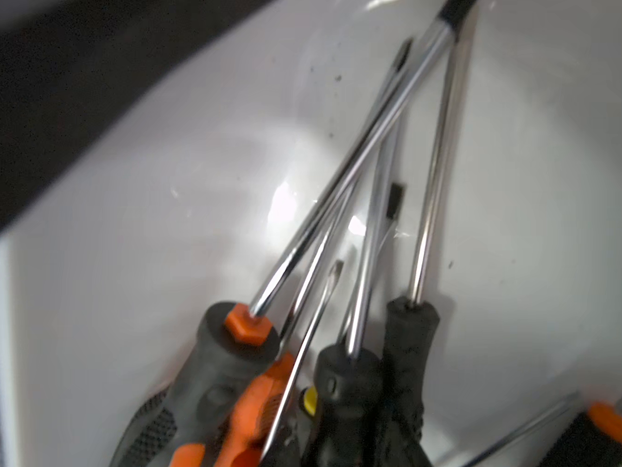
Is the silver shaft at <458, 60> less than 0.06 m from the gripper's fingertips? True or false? false
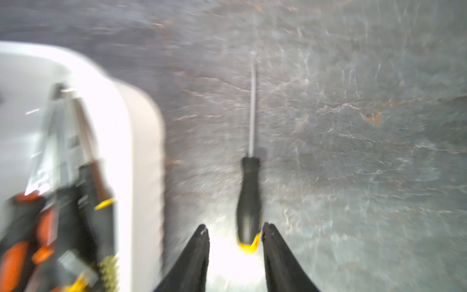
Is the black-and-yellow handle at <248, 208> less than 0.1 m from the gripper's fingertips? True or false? true
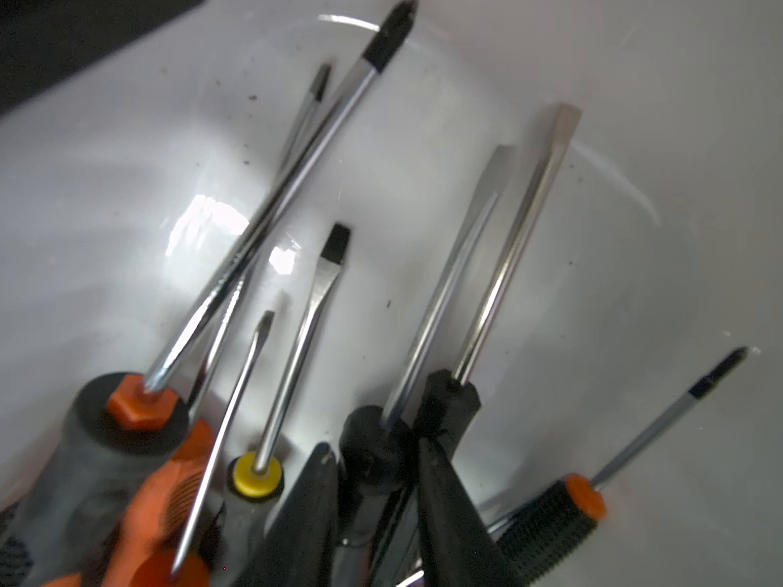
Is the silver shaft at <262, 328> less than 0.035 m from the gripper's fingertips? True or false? false
